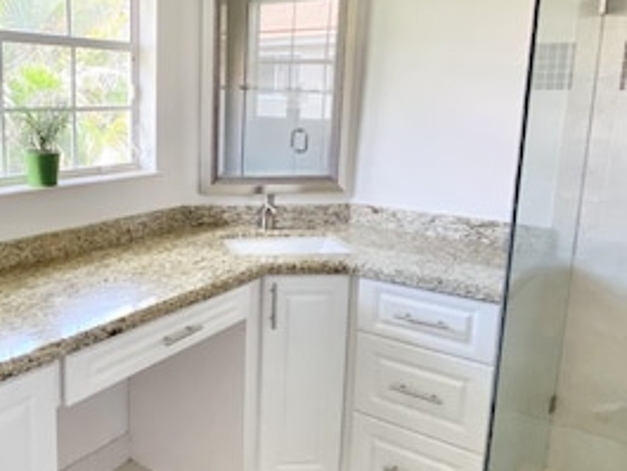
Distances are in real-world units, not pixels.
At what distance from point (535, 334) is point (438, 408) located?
0.36 metres

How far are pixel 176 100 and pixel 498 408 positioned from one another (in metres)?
1.48

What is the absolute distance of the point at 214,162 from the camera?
2.42 meters

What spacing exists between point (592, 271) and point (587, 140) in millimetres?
432

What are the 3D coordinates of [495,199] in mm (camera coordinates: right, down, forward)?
(611, -138, 2414)

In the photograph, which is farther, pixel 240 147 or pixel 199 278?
pixel 240 147

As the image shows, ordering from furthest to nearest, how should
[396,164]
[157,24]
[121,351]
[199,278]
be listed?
[396,164], [157,24], [199,278], [121,351]

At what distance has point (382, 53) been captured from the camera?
8.13 feet

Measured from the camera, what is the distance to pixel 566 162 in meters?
2.17

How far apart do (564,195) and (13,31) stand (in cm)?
183

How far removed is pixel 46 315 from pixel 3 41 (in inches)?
35.9

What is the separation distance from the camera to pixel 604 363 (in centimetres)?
233

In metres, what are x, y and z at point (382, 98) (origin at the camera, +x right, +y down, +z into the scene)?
(0.23, -0.55, 2.51)

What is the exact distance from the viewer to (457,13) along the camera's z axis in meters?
2.34

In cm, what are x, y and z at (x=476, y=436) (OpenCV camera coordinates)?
(44, 59, 201)

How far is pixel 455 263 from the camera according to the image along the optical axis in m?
2.16

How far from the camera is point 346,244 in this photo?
230 cm

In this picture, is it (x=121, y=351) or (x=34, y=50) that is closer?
(x=121, y=351)

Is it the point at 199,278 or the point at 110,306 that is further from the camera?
the point at 199,278

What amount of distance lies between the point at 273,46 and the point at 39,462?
177cm

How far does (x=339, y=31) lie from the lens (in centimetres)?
246

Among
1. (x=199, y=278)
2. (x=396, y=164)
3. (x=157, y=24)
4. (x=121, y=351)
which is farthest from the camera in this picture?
(x=396, y=164)

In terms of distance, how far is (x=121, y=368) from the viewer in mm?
1457
